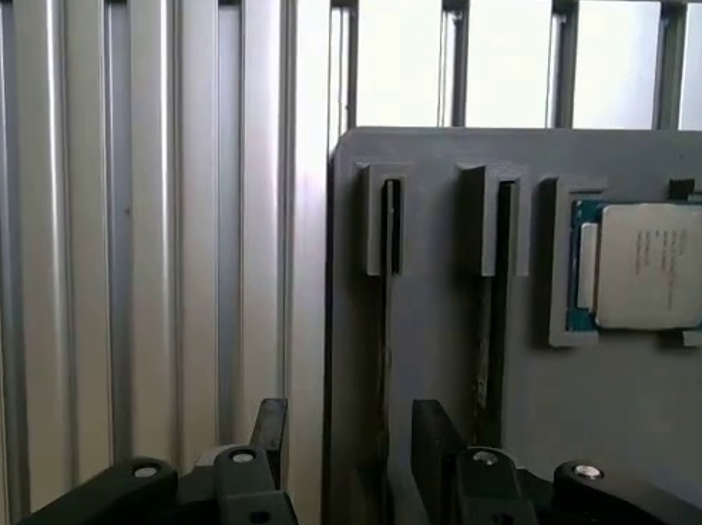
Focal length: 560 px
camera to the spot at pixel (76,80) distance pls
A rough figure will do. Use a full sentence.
The spot at pixel (76,80) has a depth from the camera of 196 millimetres.
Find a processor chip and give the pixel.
(647,266)
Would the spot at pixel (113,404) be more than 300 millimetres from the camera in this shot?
No
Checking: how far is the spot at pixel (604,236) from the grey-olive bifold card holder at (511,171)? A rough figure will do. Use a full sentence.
The camera can't see the grey-olive bifold card holder from here.
